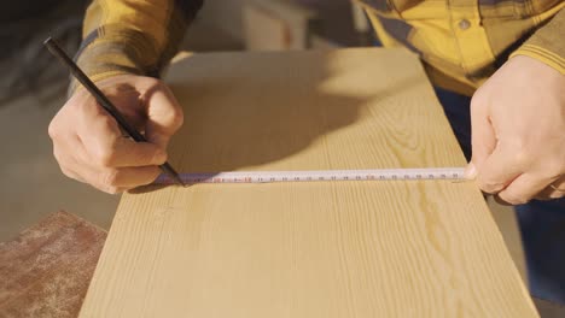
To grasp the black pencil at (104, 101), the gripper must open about 0.007 m.
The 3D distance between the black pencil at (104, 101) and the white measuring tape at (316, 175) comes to 0.188 m.
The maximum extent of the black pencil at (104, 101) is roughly 0.156 m.
